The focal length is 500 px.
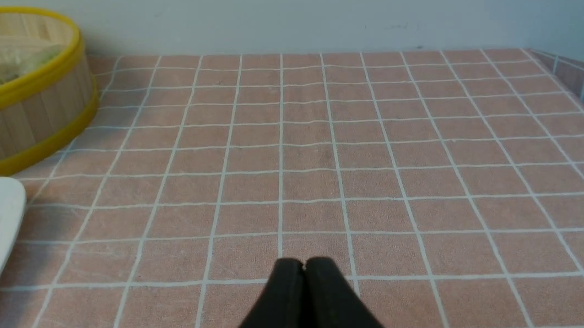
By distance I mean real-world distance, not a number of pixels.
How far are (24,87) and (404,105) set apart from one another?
342 mm

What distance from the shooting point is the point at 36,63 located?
1.613 ft

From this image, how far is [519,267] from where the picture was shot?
0.323m

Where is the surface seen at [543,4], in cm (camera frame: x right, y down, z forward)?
(28.6, -18.2, 57.5)

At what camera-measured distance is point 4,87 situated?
394 mm

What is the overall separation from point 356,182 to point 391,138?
7.4 centimetres

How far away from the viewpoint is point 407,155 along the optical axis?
43.0 centimetres

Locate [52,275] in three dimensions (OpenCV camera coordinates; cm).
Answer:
(-15.6, 7.3, 32.6)

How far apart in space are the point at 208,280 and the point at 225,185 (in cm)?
10.0

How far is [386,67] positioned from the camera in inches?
22.63

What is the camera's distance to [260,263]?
33.1cm

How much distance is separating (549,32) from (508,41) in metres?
0.046

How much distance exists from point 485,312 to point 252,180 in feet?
0.646

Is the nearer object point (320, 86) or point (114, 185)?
point (114, 185)

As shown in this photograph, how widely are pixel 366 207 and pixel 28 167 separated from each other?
287 mm

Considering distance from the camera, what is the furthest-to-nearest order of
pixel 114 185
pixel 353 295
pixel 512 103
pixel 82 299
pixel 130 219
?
pixel 512 103
pixel 114 185
pixel 130 219
pixel 82 299
pixel 353 295

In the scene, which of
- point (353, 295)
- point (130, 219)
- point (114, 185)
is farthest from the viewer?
point (114, 185)

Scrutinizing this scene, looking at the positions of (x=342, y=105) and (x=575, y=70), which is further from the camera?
(x=575, y=70)

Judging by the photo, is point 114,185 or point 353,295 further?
point 114,185

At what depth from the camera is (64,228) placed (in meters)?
0.363

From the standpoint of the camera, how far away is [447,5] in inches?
22.73

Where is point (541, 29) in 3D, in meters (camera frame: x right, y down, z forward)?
(0.292, -0.158, 0.592)

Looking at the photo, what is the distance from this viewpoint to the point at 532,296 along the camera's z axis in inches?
11.99
